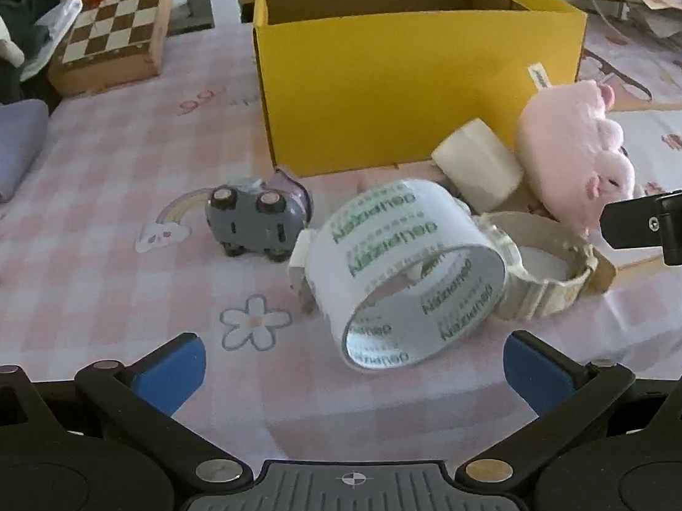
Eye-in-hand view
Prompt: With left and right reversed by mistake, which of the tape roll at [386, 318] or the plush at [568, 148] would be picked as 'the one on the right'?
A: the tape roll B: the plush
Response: A

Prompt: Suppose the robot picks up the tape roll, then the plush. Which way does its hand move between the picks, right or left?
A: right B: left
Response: A

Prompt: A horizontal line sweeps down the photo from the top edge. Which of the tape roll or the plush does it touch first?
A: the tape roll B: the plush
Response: B

